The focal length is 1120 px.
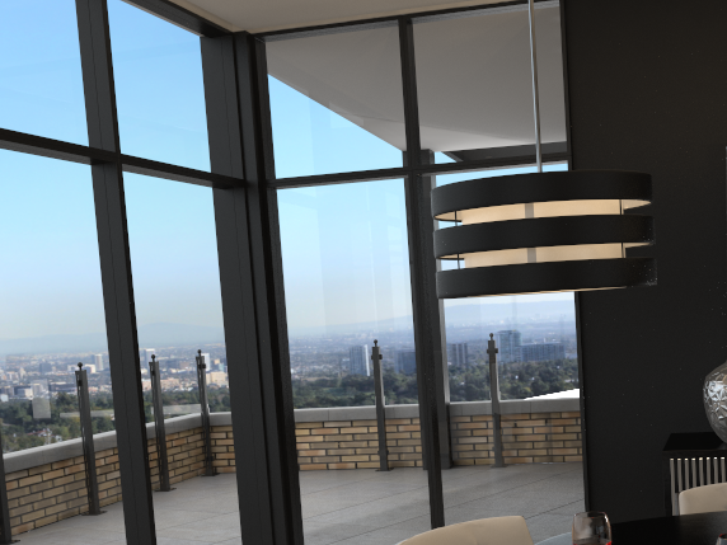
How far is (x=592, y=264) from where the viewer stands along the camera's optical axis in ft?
8.15

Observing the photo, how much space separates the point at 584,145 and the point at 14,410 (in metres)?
2.72

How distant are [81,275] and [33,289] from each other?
296 millimetres

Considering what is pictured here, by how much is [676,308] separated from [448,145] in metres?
1.29

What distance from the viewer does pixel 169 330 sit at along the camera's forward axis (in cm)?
478

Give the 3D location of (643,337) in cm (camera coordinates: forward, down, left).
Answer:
(500, 29, -127)

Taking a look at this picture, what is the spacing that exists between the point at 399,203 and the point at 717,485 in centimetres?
244

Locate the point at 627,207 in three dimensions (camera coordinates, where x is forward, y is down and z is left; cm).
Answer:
(286, -17, -67)

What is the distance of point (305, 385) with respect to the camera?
5504 millimetres

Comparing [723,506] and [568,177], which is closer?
[568,177]

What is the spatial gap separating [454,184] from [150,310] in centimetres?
234

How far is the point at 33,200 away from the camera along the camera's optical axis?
4.01 m

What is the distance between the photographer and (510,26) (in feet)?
17.1

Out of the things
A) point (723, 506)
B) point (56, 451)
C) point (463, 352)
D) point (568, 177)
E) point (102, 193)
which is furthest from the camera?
point (463, 352)

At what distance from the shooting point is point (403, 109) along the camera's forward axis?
537cm

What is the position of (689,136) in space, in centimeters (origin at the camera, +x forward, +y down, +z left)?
(496, -60, -143)

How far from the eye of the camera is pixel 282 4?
509cm

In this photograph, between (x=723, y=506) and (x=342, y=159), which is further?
(x=342, y=159)

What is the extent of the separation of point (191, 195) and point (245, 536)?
5.23ft

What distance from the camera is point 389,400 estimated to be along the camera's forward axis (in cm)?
537

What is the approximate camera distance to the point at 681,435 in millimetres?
4853

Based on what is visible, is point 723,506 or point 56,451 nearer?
point 723,506

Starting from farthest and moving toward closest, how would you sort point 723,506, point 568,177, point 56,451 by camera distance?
point 56,451 > point 723,506 > point 568,177
